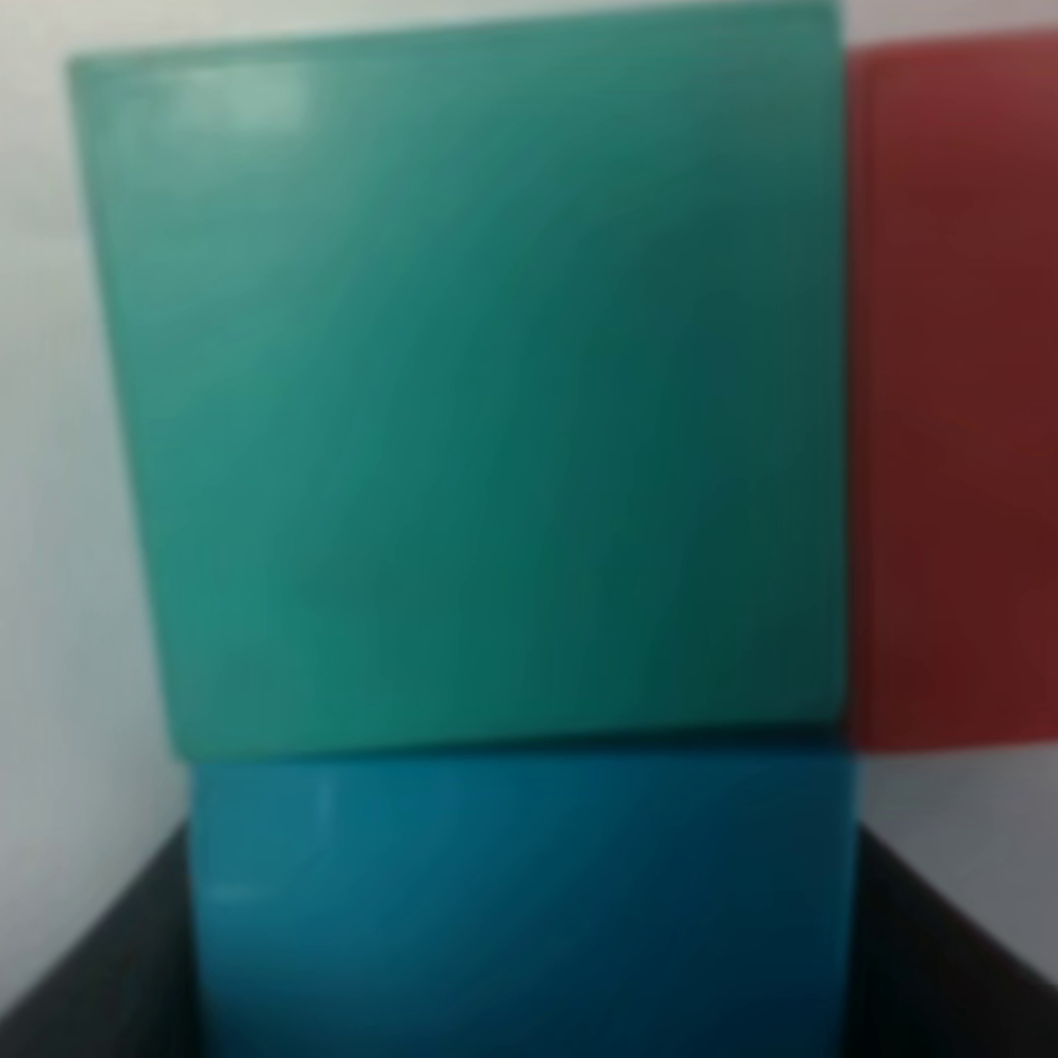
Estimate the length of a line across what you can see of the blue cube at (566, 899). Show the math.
Actual size ≈ 4.4 cm
Endpoints: (193, 899), (850, 899)
Size in the image = 850 − 193 = 657 px
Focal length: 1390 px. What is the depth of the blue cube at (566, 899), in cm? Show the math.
Distance from the camera = focal length × actual size ÷ size in the image = 1390 × 4.4 ÷ 657 = 9.3 cm
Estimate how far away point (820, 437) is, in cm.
8.4
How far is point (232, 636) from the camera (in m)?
0.087
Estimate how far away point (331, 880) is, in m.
0.093
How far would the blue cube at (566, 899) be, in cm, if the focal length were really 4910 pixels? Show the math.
Distance from the camera = focal length × actual size ÷ size in the image = 4910 × 4.4 ÷ 657 = 32.9 cm
